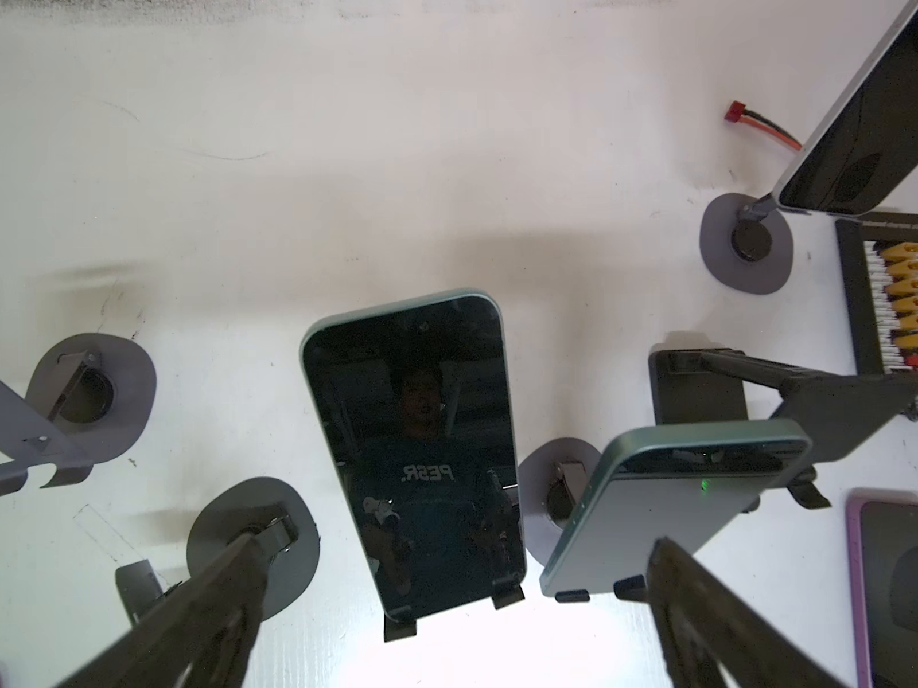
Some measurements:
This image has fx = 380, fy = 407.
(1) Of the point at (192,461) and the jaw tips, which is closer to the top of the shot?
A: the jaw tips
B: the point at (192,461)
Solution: B
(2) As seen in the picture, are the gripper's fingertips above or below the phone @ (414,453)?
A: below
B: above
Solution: A
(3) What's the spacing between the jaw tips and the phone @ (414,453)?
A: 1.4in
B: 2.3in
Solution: B
